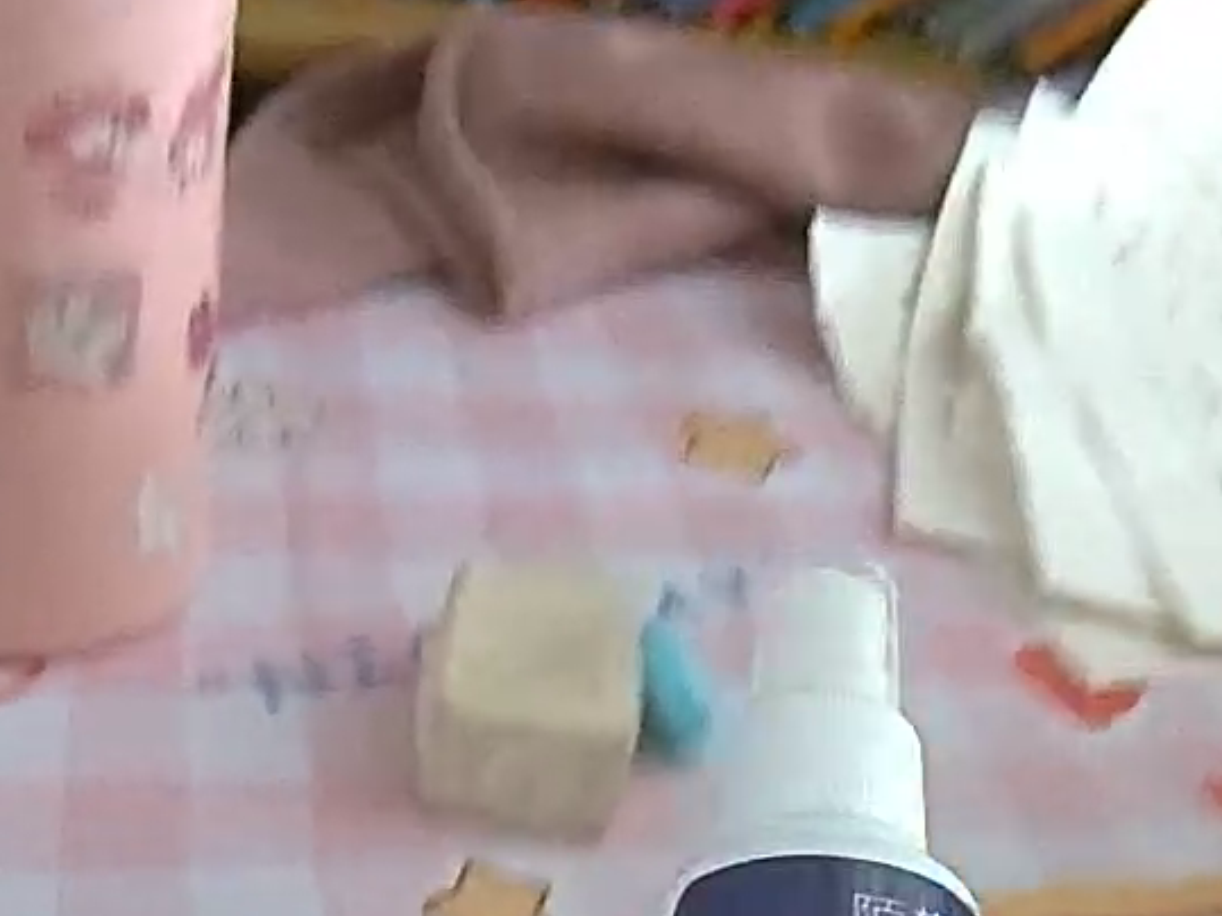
Prompt: From the camera's view, does the cream eraser block located at x=524, y=667 sit to the right or to the left of the tall pink cup located at x=32, y=1?
Response: right

Prompt: The tall pink cup located at x=32, y=1 stays where it is. Does the cream eraser block located at x=524, y=667 need to move up or down in the image to get there?
Response: up

Prompt: Looking at this image, is the cream eraser block located at x=524, y=667 too wide for a gripper whose fingers open to 10 cm?
Response: no

